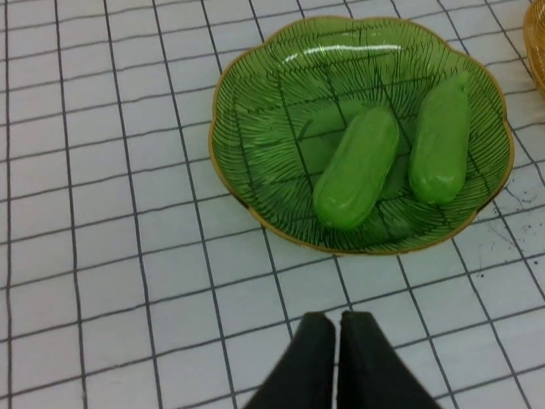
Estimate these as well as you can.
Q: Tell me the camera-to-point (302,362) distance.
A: 3.6in.
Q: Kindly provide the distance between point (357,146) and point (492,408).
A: 8.4in.
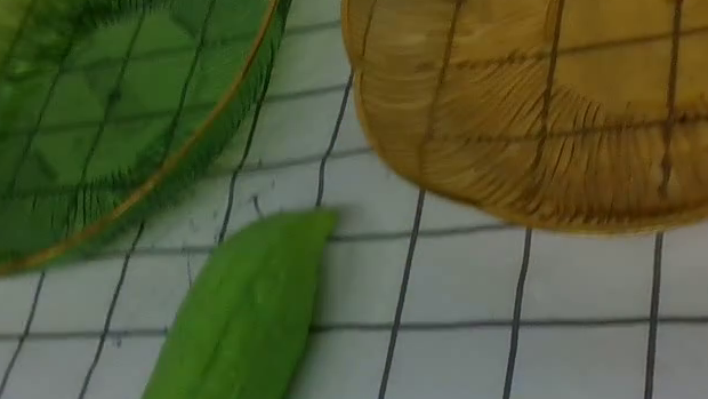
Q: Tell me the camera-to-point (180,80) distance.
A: 20.7in.
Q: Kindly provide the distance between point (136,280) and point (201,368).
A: 4.3in.
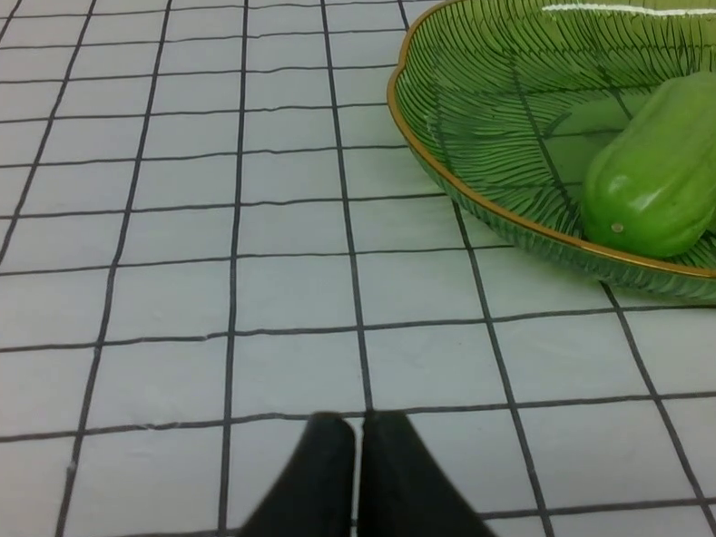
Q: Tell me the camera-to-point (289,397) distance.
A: 11.0in.
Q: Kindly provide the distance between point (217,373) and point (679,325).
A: 6.7in.
